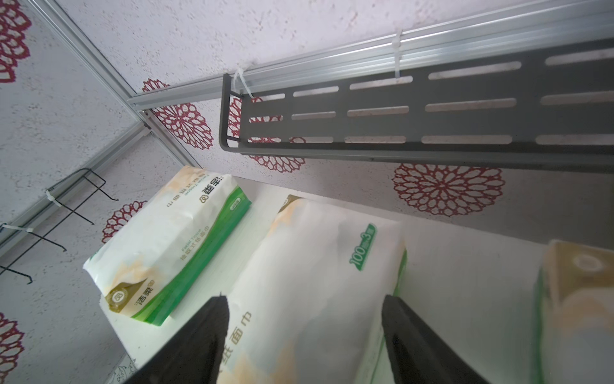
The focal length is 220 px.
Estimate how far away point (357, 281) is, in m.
0.110
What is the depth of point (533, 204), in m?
0.349
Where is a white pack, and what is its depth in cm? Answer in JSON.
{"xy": [325, 266], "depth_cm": 11.9}
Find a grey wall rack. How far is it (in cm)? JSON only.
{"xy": [527, 114], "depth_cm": 19.4}
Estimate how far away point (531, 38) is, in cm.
18.7
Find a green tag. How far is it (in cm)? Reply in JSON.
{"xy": [367, 236], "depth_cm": 12.3}
